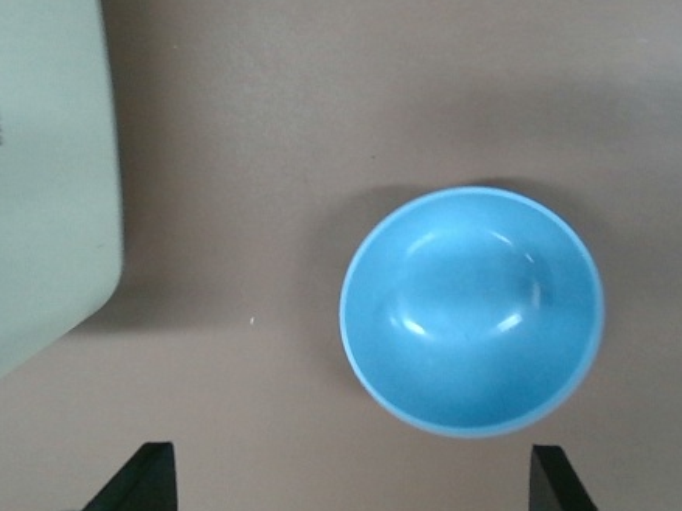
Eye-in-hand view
> How far sideways must you move the gripper to be aligned with the blue bowl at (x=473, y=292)? In centimetres, please. Round it.
right 6 centimeters
> tcp to the blue bowl along the approach axis, how far
In centimetres, please. Round it.
approximately 19 centimeters
> End effector frame, image vertical: up or down toward the blue bowl?
up
